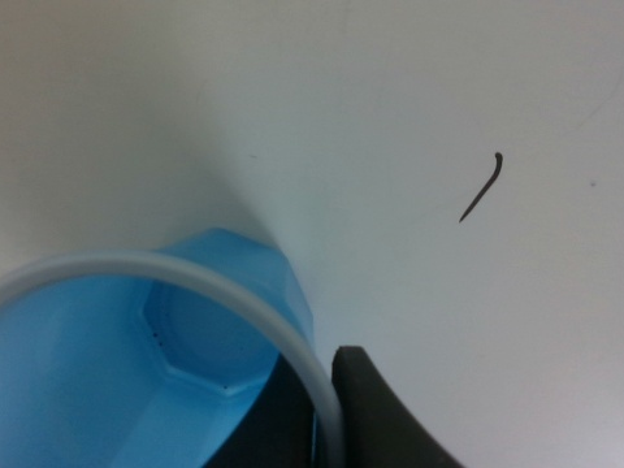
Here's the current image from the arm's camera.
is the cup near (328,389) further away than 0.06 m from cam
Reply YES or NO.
YES
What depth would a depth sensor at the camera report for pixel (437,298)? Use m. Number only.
0.158
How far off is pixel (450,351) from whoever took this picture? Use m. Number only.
0.161
